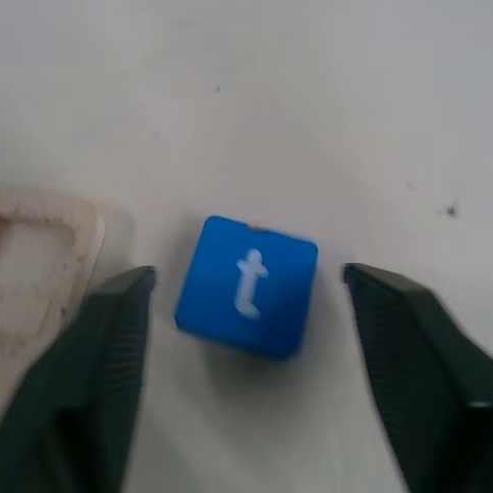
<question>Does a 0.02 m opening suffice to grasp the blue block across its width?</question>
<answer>Nope.</answer>
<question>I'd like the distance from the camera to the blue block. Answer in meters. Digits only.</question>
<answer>0.100</answer>
